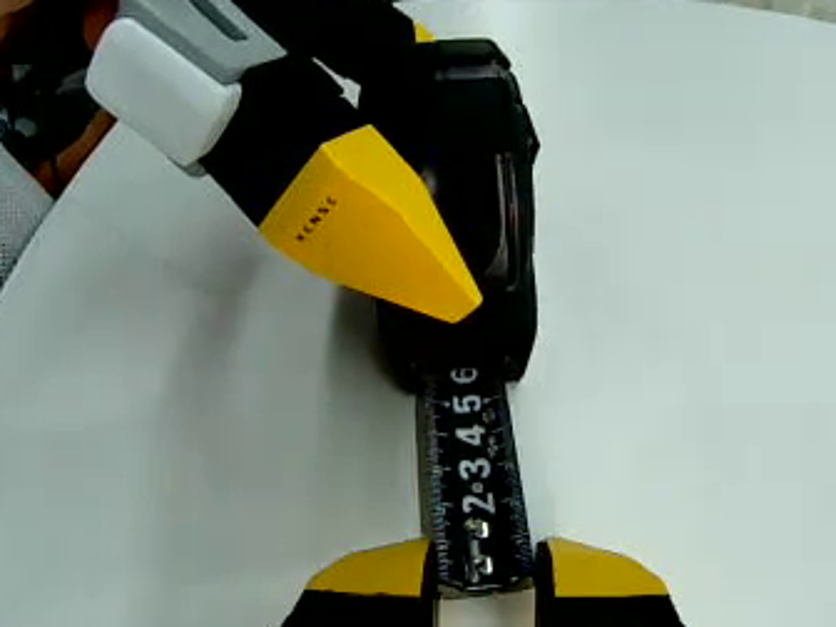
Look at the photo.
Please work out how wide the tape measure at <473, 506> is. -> 2.3 cm
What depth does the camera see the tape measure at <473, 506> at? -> 11.5 cm
